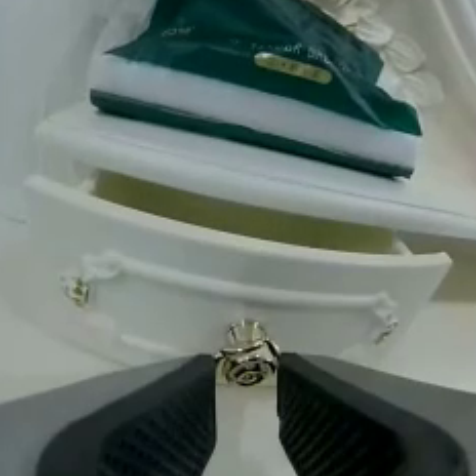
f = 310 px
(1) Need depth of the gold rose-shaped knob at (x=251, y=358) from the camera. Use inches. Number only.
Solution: 4.1
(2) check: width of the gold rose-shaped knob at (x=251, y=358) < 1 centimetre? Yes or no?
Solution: no
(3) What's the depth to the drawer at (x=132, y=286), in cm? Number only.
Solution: 10.4
